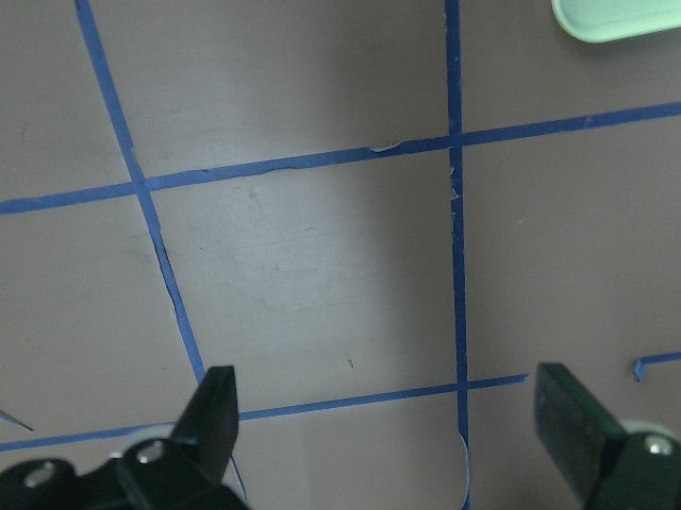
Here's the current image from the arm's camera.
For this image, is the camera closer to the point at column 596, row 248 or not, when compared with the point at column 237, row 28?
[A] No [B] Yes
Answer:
A
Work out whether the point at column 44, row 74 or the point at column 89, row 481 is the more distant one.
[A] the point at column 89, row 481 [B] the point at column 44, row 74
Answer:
B
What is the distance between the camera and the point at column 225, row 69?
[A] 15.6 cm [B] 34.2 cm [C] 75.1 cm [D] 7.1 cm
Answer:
B
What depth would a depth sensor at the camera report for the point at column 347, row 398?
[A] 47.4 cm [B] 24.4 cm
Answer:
A
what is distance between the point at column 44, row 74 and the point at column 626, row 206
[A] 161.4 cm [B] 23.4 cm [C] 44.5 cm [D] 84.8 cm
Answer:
C
